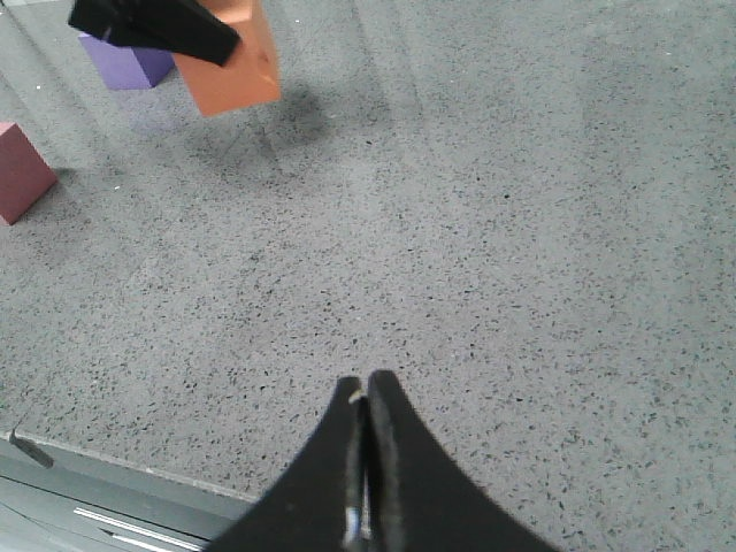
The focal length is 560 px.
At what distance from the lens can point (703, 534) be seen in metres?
0.21

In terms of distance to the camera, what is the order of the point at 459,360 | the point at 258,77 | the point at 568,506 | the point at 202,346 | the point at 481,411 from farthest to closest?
the point at 258,77, the point at 202,346, the point at 459,360, the point at 481,411, the point at 568,506

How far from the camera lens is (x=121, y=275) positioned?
15.46 inches

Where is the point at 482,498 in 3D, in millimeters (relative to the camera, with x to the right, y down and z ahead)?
(14, 29, 70)

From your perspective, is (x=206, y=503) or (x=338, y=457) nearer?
(x=338, y=457)

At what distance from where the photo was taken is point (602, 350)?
273 millimetres

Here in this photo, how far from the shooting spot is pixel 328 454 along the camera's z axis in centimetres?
8.2

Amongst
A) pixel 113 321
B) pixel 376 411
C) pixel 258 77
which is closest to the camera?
pixel 376 411

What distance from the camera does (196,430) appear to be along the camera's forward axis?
29.2 centimetres

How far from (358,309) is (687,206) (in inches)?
7.68

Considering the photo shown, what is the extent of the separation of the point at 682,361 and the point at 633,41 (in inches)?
11.83

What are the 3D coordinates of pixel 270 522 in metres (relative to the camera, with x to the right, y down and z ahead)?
(-0.011, 0.030, 0.066)

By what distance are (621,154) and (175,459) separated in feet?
1.04

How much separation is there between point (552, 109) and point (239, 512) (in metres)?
0.33

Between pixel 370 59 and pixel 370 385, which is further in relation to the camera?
pixel 370 59

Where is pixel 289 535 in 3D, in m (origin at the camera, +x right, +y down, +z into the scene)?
(-0.008, 0.030, 0.063)

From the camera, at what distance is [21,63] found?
73.0cm

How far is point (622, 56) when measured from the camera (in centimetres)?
44.2

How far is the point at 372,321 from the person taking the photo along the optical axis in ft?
1.04

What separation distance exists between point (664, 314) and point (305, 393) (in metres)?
0.18

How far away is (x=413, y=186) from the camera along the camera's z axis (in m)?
0.39

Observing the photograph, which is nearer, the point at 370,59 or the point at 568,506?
the point at 568,506
